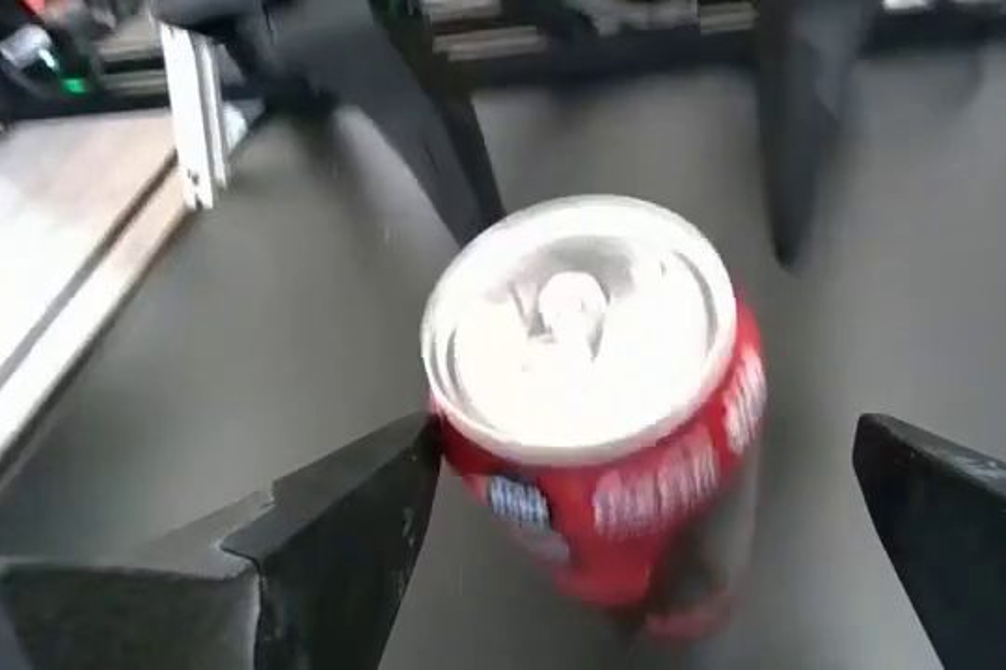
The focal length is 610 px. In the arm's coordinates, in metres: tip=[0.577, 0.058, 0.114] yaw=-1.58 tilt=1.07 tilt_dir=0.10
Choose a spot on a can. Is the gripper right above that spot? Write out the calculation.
Can: at (591, 332)
Spot straight below the gripper: (647, 443)
Offset right in the picture ≈ -0.005 m
Offset up in the picture ≈ 0.008 m
Picture right, in the arm's axes = (cos(yaw), sin(yaw)) = (cos(-1.58), sin(-1.58)) = (-0.009, -1.000)
Picture up, in the arm's axes = (-sin(yaw), cos(yaw)) = (1.000, -0.009)
Move = offset right × picture right + offset up × picture up = -0.005 × (-0.009, -1.000) + 0.008 × (1.000, -0.009) = (0.008, 0.005) m
Goal = tip + move = (0.577, 0.058) + (0.008, 0.005) = (0.585, 0.063) m
Distance to move = √(0.008² + 0.005²) = 0.009 m
Lined up (within 0.02 m)? 0.009 < 0.02, so yes
